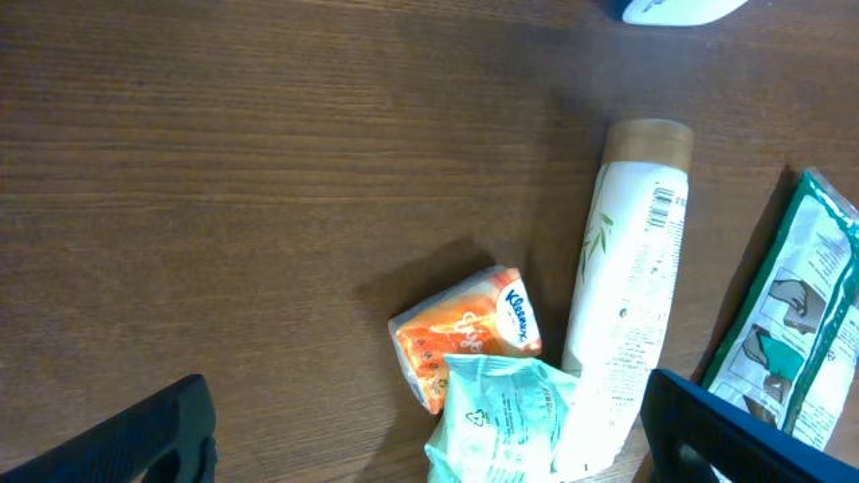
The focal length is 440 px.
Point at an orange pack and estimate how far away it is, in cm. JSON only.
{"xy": [475, 319], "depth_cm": 22.6}
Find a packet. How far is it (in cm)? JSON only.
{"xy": [497, 436], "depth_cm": 21.3}
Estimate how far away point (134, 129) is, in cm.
20.3
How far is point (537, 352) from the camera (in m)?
0.24
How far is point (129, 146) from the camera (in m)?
0.20
